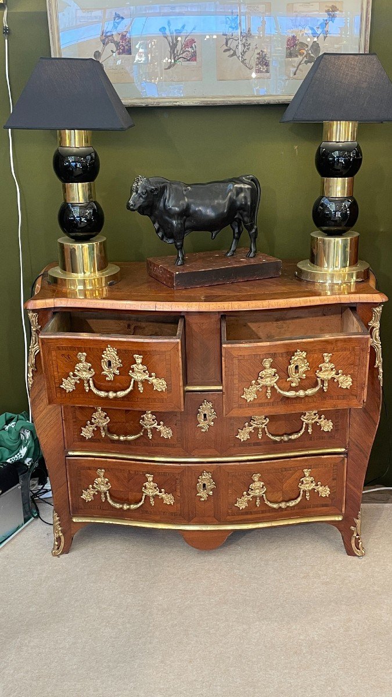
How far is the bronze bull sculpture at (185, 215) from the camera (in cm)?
167.2
